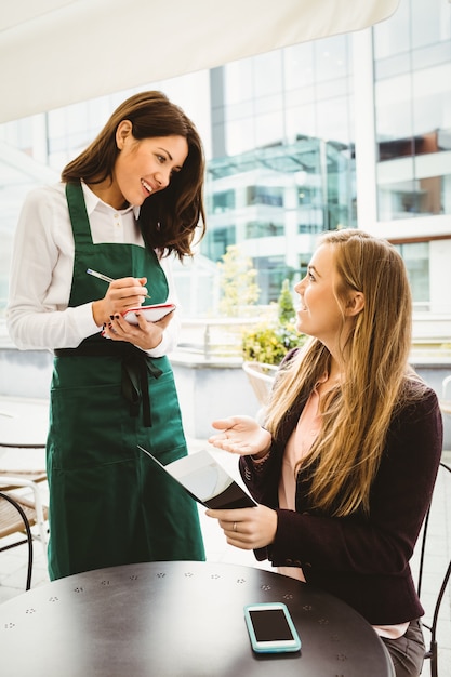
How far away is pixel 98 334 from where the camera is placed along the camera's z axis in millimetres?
1372

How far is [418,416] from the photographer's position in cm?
108

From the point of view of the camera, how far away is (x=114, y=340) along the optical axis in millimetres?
1387

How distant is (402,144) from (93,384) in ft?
34.7

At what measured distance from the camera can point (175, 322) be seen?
5.26 ft

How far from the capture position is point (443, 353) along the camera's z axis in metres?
5.24

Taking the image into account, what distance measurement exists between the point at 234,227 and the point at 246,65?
524cm

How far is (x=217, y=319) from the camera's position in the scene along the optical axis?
7.28m

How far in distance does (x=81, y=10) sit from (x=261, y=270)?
10182mm

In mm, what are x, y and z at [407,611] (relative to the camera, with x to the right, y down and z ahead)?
(356, 534, 1049)

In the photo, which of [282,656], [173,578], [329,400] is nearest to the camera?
[282,656]

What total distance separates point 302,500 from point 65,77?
64.5 inches

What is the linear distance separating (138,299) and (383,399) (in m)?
0.60

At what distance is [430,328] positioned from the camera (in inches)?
253

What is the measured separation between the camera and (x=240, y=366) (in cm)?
545

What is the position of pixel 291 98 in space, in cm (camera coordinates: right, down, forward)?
(174, -633, 1416)

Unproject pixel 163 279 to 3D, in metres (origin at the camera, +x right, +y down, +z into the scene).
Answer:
(-0.18, -0.17, 1.58)

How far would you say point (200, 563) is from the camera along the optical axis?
1.07 m

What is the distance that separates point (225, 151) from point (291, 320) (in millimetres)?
9856

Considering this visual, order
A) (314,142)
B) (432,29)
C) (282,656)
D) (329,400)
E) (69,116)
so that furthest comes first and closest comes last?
1. (69,116)
2. (314,142)
3. (432,29)
4. (329,400)
5. (282,656)

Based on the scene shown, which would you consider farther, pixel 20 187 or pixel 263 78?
pixel 263 78

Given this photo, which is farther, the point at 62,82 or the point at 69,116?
the point at 69,116
